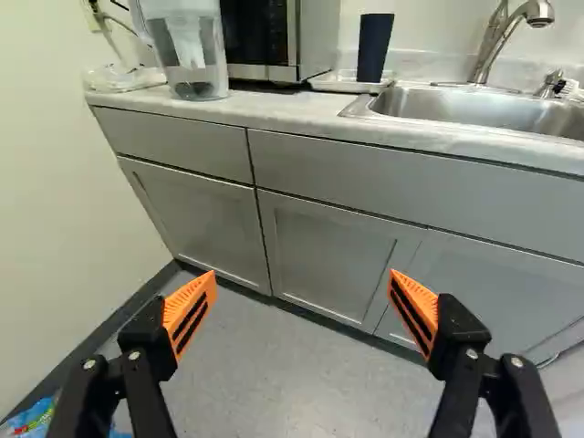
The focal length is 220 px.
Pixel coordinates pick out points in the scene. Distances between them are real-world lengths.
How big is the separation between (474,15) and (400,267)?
2.718 feet

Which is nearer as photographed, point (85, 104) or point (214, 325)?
point (85, 104)

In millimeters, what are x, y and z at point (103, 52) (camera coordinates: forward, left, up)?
(695, 651, 580)

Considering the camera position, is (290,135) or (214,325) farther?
(214,325)

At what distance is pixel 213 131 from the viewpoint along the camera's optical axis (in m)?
0.557

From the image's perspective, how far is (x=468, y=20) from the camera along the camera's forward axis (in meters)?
0.664

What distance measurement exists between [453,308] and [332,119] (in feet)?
1.348

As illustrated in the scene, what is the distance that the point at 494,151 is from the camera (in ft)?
1.171

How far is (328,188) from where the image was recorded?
52.9cm

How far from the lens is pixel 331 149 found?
18.20 inches

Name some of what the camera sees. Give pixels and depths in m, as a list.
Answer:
- microwave [273,41]: 0.554 m
- shallow tray [341,84]: 0.610 m
- counter [301,110]: 0.488 m
- sink [475,102]: 0.663 m

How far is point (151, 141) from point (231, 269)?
23.43 inches

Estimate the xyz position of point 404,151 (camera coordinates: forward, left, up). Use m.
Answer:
(0.412, -0.199, 0.144)

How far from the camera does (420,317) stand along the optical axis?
0.429ft

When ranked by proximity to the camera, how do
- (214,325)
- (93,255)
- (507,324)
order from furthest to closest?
(214,325)
(93,255)
(507,324)

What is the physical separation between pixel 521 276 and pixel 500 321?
0.188m

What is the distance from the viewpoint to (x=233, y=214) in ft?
2.439

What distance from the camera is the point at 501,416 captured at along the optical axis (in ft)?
0.308
